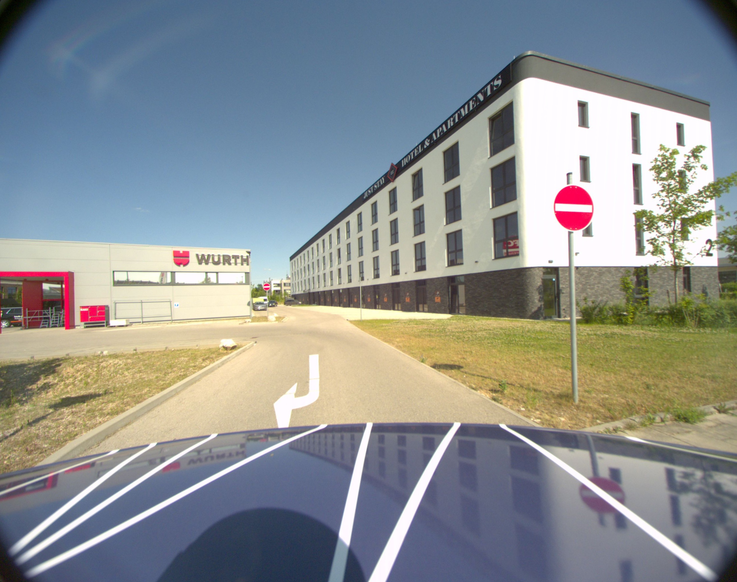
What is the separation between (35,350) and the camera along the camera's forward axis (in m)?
12.1

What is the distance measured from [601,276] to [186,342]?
75.1 ft

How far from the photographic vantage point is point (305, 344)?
10.3 m

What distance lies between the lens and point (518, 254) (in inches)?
589

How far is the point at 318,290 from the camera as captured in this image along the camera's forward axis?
2077 inches

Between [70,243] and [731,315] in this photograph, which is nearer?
[731,315]

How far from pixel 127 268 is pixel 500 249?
28.5 m

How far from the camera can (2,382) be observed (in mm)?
7816

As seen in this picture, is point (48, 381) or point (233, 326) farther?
point (233, 326)

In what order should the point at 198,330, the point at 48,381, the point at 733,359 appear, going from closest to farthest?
the point at 733,359 < the point at 48,381 < the point at 198,330

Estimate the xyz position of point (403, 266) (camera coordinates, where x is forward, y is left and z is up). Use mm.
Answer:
(24889, -3214, 2651)

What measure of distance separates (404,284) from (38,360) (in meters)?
22.0

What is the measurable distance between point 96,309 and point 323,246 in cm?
3331

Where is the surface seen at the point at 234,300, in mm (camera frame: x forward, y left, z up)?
(24628, 12878, -606)

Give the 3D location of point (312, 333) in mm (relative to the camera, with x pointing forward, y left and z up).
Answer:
(13569, 3005, -2095)

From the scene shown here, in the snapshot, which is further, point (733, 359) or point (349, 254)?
point (349, 254)

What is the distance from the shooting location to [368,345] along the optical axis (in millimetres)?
9085

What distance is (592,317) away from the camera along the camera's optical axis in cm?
1076

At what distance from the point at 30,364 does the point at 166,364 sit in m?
6.30

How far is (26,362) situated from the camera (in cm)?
932

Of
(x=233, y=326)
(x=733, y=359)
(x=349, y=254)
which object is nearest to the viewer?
(x=733, y=359)

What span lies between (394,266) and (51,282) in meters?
30.5

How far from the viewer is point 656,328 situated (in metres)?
9.48
